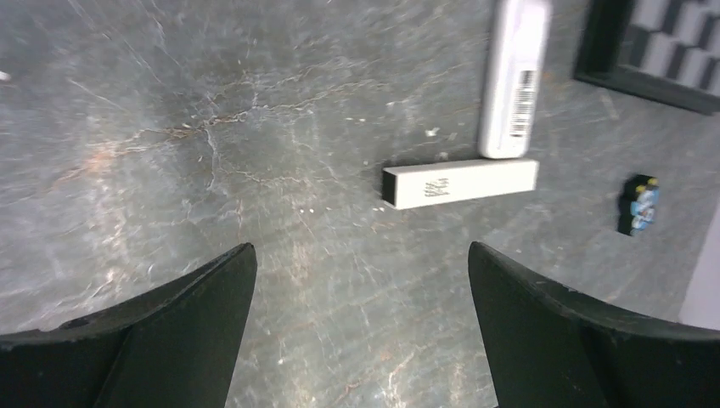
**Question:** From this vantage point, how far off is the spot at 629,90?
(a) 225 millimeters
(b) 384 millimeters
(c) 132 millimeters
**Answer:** b

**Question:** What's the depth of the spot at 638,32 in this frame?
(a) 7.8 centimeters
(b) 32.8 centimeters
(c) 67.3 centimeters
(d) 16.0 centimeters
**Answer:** b

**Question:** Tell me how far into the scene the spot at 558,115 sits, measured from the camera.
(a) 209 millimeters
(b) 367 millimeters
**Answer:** b

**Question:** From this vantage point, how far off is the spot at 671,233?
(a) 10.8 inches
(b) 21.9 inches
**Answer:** b

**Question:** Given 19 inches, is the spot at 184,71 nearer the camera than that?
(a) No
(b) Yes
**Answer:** b

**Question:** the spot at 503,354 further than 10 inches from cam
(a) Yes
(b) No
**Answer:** b

